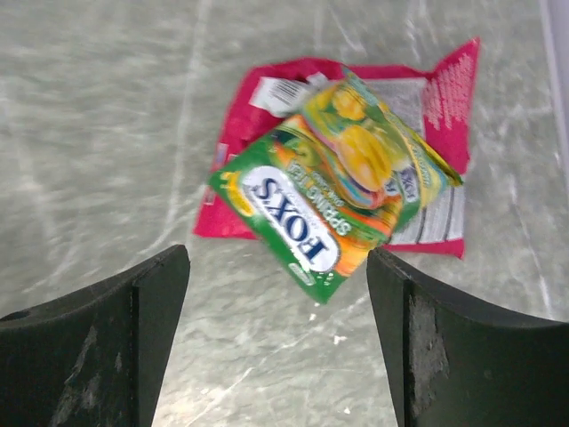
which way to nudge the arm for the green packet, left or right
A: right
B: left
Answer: A
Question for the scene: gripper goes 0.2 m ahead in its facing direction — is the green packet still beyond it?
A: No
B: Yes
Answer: A
